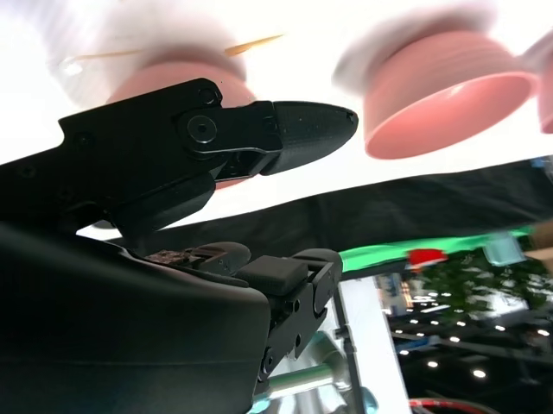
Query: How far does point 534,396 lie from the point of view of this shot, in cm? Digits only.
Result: 356.1
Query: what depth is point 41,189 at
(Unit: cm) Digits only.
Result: 6.7
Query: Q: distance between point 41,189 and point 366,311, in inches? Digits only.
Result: 87.3
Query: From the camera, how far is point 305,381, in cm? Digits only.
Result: 125.8
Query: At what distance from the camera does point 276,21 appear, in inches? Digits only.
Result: 7.9
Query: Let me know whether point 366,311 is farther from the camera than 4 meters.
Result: Nope
